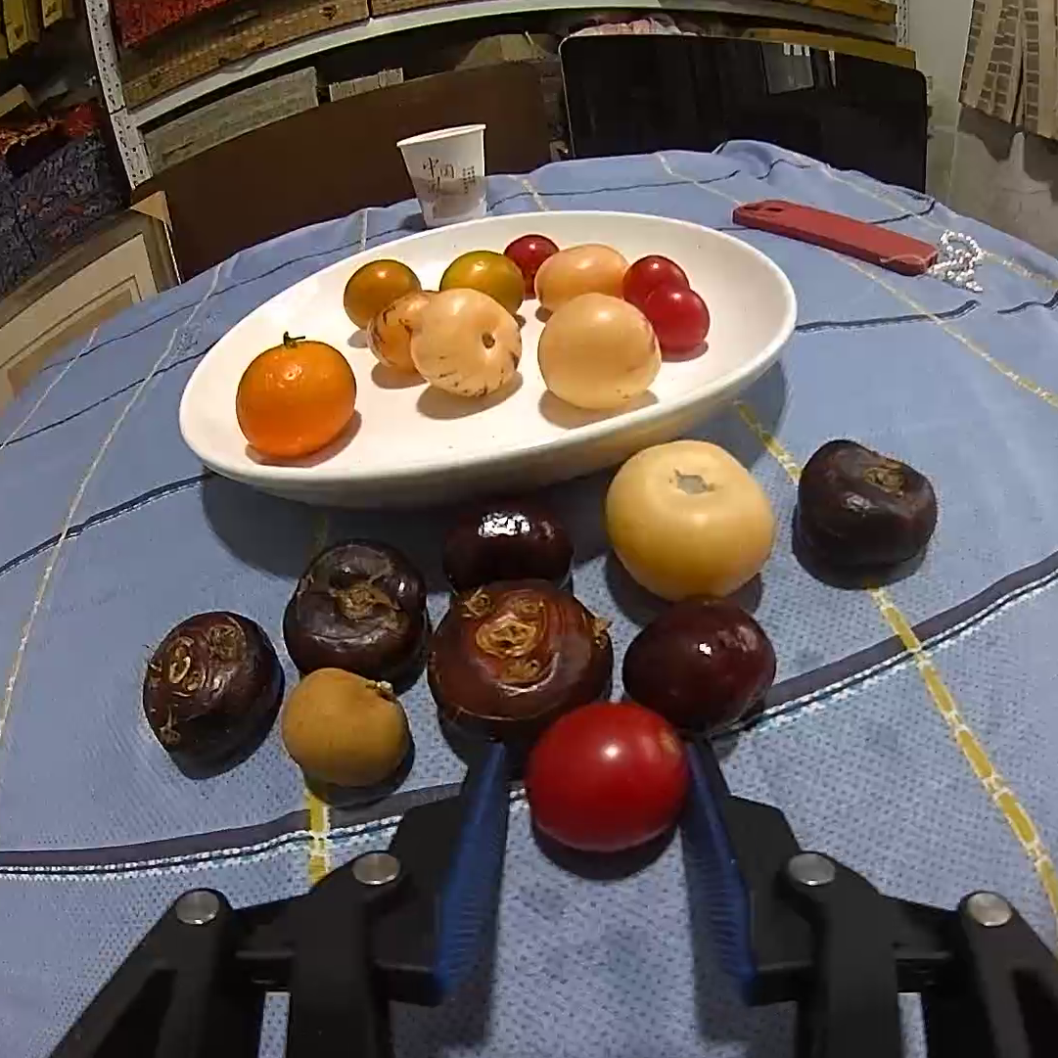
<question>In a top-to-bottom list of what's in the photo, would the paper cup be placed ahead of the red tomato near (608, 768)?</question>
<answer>yes</answer>
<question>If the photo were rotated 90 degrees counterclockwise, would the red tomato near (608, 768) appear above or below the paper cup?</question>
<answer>above</answer>
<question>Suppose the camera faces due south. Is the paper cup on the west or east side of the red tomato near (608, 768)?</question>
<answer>east</answer>
